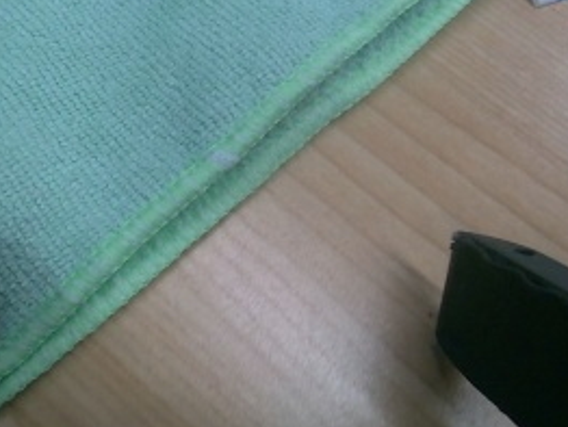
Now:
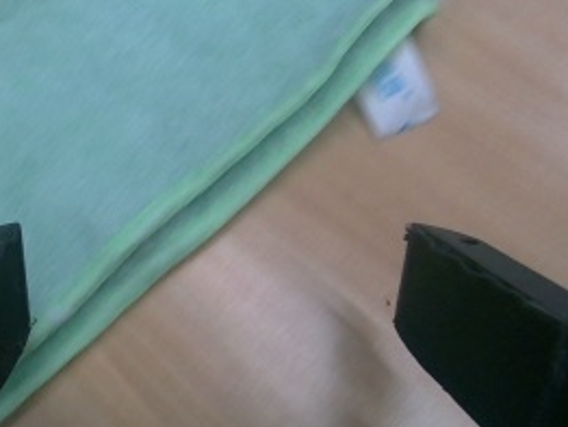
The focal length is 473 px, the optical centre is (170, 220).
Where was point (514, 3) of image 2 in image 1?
out of view
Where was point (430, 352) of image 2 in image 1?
on the gripper
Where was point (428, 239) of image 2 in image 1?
on the gripper
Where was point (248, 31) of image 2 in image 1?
out of view
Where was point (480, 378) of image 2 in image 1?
on the gripper
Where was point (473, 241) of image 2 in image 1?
on the gripper
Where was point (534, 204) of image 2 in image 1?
out of view
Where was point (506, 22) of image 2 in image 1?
out of view
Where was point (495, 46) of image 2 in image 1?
out of view
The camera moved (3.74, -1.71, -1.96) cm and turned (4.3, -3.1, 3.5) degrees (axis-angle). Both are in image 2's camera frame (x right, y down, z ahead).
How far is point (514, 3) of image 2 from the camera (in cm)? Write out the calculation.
In image 1: out of view, so can't triangulate
Estimated depth ≈ 16.2 cm
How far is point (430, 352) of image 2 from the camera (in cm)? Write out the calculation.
In image 1: it moves with the camera, so can't triangulate
Estimated depth ≈ 8.4 cm
